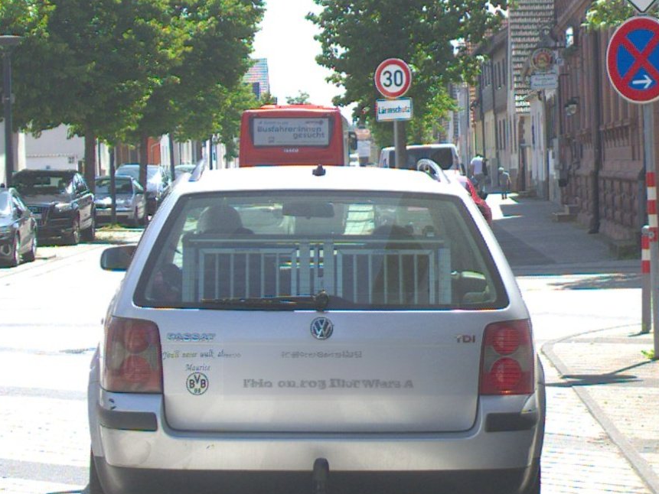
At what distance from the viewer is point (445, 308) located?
30.2 ft

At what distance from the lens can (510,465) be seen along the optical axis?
29.6 ft

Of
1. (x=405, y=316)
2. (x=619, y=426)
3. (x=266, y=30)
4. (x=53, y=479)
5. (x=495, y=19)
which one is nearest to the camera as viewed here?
(x=405, y=316)

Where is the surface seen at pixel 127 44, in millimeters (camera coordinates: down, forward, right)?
(-4911, 64006, -4936)

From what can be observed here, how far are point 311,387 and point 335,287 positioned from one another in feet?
1.41

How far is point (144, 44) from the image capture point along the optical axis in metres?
65.2

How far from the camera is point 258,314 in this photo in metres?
9.03

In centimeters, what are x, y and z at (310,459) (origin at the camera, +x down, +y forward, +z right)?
(72, 894, -6)

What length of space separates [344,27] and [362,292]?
32201mm

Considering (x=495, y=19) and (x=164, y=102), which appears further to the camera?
(x=164, y=102)

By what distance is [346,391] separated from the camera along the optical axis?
29.5 ft

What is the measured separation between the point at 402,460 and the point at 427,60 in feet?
102

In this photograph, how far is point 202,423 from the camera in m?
9.04

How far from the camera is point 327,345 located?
8985 mm

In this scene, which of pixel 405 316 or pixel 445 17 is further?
pixel 445 17

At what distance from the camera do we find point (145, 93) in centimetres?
6453

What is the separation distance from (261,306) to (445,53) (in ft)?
108

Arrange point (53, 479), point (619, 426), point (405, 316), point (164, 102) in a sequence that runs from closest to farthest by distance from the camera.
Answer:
point (405, 316)
point (53, 479)
point (619, 426)
point (164, 102)

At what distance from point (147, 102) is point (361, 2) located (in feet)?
80.9

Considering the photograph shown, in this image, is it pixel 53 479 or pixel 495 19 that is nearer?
pixel 53 479

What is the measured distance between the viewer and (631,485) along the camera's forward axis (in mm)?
11810

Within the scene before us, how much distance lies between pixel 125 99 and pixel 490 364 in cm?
5476

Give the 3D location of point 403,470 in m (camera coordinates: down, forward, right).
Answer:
(0.76, 8.97, 0.25)
